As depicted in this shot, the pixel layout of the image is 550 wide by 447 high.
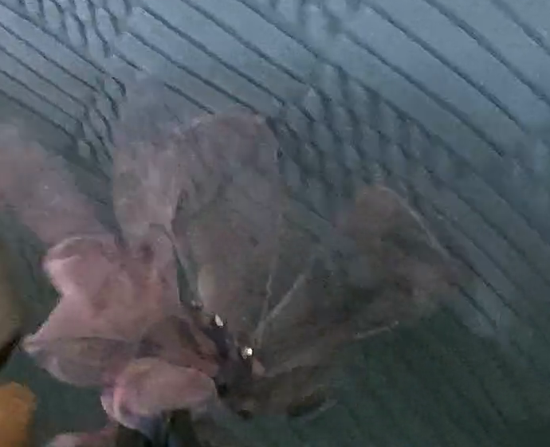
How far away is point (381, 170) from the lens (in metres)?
0.176

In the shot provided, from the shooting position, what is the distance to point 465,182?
171 millimetres

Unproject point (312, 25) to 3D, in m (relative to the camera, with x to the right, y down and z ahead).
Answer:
(0.012, -0.054, 0.158)

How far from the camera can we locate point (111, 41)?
0.189 meters

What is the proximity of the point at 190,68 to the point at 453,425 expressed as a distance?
167 millimetres

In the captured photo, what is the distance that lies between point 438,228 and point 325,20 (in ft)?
0.234

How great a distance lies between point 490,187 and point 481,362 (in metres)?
0.069

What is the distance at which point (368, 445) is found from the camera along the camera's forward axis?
0.238 metres

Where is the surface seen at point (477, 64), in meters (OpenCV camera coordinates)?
(0.057, -0.043, 0.152)

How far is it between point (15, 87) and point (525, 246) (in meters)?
0.201

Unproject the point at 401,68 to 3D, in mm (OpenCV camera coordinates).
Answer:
(36, -43, 158)

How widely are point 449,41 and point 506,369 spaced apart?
0.117 meters

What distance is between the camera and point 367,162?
6.92 inches

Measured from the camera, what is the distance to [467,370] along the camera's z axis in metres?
0.207

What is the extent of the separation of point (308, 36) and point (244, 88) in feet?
0.086

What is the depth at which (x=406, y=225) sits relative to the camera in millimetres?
180

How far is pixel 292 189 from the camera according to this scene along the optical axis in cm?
17.6

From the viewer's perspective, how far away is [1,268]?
30.1 cm
